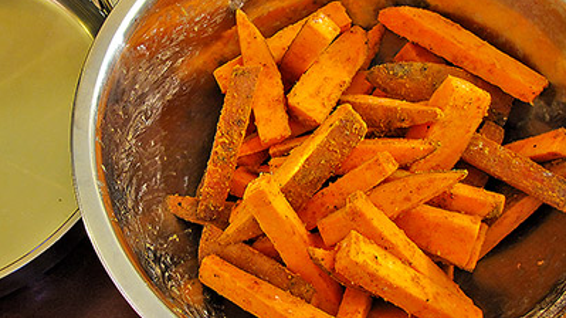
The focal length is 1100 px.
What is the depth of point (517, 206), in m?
0.537
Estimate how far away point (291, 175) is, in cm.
51.0
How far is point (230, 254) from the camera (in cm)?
52.2
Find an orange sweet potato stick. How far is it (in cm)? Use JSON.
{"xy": [464, 50], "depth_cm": 55.6}
